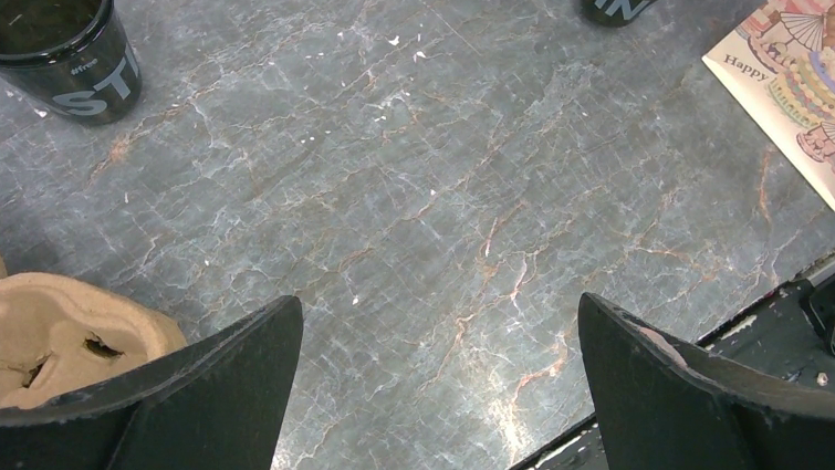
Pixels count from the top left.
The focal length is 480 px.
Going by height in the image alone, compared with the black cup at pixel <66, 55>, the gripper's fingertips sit lower.
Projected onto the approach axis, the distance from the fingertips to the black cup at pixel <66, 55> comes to 0.169 metres.
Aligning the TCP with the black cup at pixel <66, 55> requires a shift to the left.
